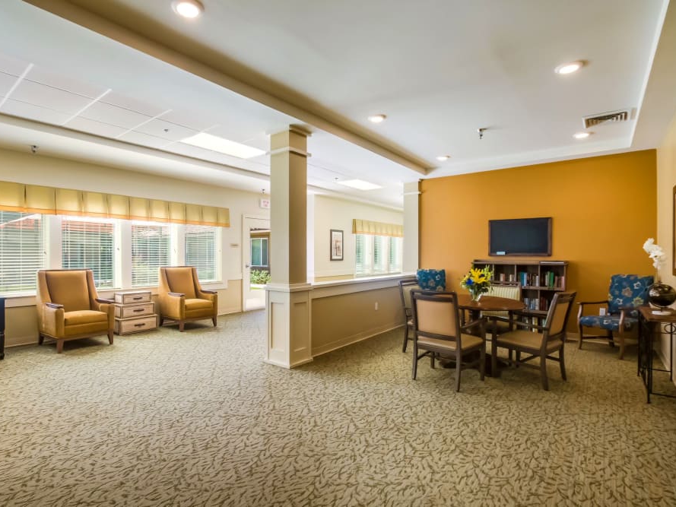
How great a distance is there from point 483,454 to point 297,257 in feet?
8.51

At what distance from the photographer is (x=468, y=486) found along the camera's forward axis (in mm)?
2135

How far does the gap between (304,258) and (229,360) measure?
155cm

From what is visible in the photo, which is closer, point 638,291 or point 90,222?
point 638,291

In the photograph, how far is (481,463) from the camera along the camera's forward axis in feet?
7.73

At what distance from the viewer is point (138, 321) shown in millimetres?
5962

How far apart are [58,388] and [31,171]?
347cm

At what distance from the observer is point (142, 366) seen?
4205mm

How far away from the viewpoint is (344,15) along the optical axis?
251 cm

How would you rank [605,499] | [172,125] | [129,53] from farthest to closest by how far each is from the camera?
[172,125] → [129,53] → [605,499]

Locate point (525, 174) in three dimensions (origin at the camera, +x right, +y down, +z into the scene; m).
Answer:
(2.95, -1.25, 6.04)

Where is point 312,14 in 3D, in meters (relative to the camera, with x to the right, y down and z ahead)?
(-0.17, -1.59, 2.49)

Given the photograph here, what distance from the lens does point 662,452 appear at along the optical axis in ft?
8.24

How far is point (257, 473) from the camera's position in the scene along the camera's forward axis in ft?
7.23

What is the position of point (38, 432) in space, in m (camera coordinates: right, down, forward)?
(-2.17, 1.30, 2.62)

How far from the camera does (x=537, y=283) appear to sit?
5.65 meters

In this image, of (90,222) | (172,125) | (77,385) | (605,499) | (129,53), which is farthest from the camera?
(90,222)

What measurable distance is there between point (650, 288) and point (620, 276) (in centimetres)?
196

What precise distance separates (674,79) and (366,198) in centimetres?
721

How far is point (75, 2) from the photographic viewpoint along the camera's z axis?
7.52 feet

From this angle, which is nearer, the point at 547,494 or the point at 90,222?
the point at 547,494

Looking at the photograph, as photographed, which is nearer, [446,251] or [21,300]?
[21,300]

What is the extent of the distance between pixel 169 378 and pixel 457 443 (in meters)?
2.84
